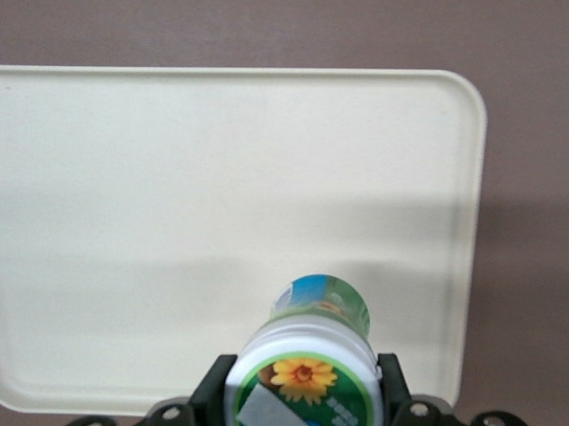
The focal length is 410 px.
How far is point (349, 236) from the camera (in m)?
0.299
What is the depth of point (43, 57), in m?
0.276
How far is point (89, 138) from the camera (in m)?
0.287
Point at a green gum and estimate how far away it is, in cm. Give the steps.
Position in the image: (304, 407)
Endpoints: (226, 377), (379, 377)
Span in pixels = 379 - 226 = 153 px
Physical span ≈ 4.9 cm
Distance from the camera = focal length * physical span / span in pixels = 410 * 4.9 / 153 = 13.1 cm
